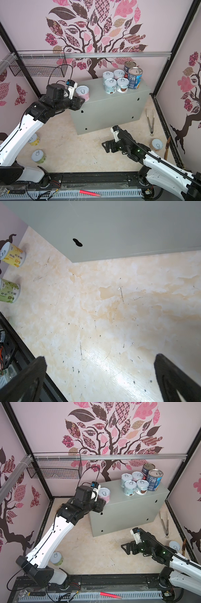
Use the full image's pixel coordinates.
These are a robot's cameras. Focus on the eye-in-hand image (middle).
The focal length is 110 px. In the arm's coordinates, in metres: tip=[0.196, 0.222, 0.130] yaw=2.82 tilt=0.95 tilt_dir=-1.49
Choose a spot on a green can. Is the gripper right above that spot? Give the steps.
Green can: pixel (4, 291)
Spot straight below the gripper: (132, 351)
Error right in the image ≈ -0.400 m
Error up in the image ≈ 0.167 m
Image right, in the arm's axes = (cos(yaw), sin(yaw)) = (cos(2.82), sin(2.82)) = (-0.949, 0.316)
Image up, in the arm's axes = (-sin(yaw), cos(yaw)) = (-0.316, -0.949)
Move = error right × image right + error up × image up = -0.400 × (-0.949, 0.316) + 0.167 × (-0.316, -0.949) = (0.327, -0.285) m
Target = tip + move = (0.196, 0.222) + (0.327, -0.285) = (0.523, -0.063) m
Distance to move = √(0.327² + (-0.285)²) = 0.434 m
Lined up (within 0.02 m)? 0.434 ≥ 0.02, so no
